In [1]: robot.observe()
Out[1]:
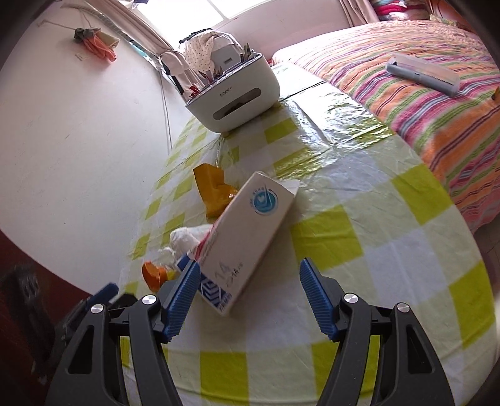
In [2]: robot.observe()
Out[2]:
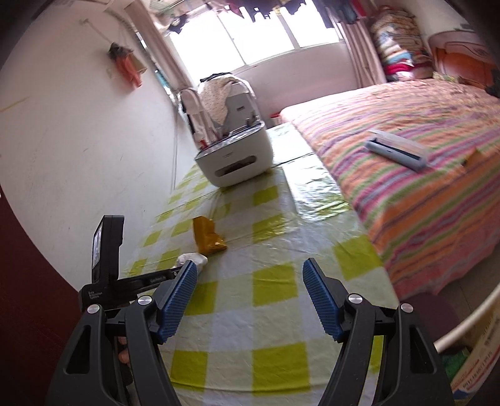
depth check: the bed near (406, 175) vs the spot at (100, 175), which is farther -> The spot at (100, 175)
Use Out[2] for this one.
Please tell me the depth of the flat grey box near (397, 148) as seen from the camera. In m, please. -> Roughly 0.281 m
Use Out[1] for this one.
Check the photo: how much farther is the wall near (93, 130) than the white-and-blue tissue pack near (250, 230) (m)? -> Roughly 0.398 m
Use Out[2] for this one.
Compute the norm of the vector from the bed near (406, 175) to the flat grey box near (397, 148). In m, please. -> Roughly 0.073 m
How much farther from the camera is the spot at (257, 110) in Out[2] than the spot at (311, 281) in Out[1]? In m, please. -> 1.961 m
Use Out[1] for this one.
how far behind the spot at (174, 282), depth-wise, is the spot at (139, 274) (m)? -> Roughly 0.205 m
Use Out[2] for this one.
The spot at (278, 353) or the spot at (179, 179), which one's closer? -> The spot at (278, 353)
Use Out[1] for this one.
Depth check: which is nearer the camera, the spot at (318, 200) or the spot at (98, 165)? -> The spot at (318, 200)
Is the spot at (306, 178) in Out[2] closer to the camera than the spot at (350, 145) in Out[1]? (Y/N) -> N
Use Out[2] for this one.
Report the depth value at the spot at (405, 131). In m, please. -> Roughly 0.340 m
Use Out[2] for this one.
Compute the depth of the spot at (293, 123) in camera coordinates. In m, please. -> Roughly 0.874 m
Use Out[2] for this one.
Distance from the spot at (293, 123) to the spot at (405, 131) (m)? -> Roughly 0.613 m
